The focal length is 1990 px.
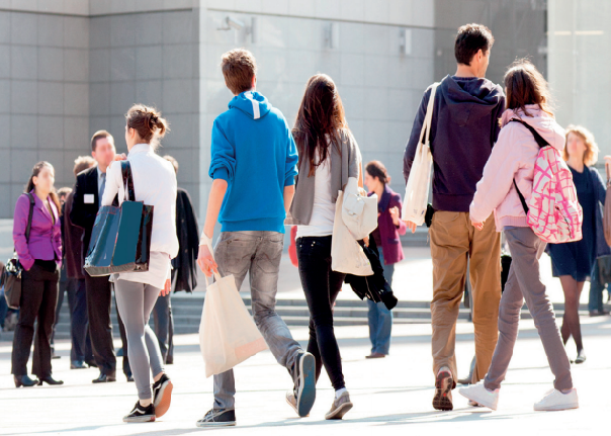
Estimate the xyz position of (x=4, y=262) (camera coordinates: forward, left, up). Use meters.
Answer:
(36.63, 5.55, -0.82)

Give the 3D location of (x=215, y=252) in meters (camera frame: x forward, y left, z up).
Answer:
(11.04, 0.50, -0.19)

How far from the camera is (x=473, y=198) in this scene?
1092cm

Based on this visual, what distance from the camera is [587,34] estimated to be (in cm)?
4950

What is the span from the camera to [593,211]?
17667 mm

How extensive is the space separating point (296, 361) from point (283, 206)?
971 millimetres

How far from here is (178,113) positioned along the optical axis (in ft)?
142

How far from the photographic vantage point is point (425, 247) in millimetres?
44024

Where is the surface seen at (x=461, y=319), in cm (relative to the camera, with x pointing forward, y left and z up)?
(2877, -227, -147)

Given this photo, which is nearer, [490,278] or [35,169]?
[490,278]

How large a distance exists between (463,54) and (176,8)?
32.1 meters

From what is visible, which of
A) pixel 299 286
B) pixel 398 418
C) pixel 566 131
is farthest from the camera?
pixel 299 286

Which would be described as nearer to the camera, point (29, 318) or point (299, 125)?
point (299, 125)

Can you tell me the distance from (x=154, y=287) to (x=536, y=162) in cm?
266

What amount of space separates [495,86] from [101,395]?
495 centimetres

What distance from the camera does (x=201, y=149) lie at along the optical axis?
42.8 m

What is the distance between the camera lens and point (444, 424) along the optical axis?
984cm

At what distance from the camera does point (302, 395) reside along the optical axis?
10918 millimetres

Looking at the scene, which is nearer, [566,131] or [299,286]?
[566,131]

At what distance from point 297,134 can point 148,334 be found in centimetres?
160

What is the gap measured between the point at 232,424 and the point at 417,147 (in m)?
2.02

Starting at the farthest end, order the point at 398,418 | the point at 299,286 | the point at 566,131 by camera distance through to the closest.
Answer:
1. the point at 299,286
2. the point at 566,131
3. the point at 398,418

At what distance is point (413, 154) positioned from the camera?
38.3 ft
